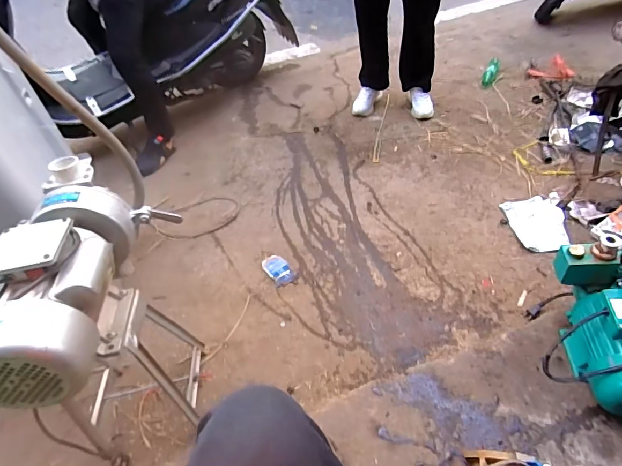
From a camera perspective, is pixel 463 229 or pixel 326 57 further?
pixel 326 57

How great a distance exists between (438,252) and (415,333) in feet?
1.016

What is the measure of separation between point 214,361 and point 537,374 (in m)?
0.769

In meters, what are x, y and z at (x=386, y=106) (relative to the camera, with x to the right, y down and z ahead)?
(0.378, -0.632, 1.977)

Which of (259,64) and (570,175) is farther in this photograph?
(259,64)

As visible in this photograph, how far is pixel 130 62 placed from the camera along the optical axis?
1672 mm

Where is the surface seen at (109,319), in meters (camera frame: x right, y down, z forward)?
(-0.368, 0.159, 0.760)

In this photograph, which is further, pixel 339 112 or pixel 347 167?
pixel 339 112

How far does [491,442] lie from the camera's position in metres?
0.713

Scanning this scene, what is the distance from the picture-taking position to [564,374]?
78.8 centimetres

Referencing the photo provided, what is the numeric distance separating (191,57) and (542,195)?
1.587m

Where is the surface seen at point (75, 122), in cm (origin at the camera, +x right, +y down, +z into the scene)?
(-75.0, -35.4, 133.1)

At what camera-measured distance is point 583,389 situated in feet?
2.426

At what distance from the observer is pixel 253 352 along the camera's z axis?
1078mm

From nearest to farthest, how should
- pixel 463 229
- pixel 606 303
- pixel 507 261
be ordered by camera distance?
pixel 606 303, pixel 507 261, pixel 463 229

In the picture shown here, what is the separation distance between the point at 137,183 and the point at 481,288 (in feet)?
3.780

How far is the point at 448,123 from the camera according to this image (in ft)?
5.971

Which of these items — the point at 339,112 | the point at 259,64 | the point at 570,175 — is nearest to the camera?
the point at 570,175

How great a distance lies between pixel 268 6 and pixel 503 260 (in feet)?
5.523

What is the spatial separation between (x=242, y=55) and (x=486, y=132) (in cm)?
128.4

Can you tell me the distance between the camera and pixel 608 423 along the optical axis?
2.313ft

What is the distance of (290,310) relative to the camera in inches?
45.09

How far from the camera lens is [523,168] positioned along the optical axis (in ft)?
4.929
